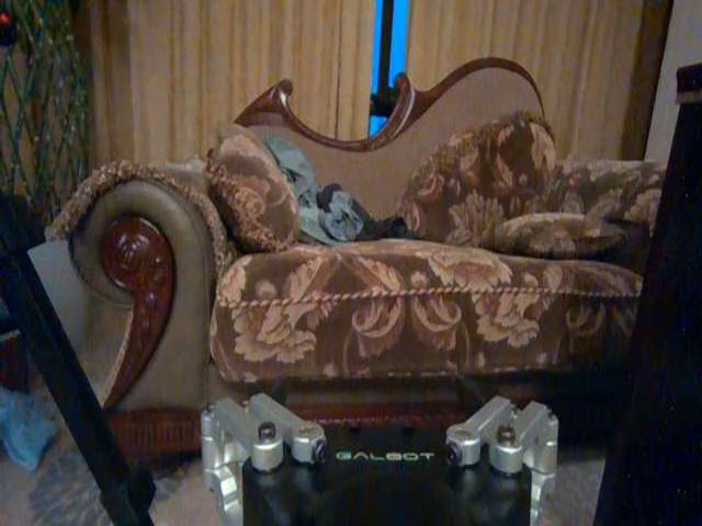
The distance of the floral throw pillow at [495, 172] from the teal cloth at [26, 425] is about 175 cm.
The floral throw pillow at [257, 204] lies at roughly 93 cm from the camera.
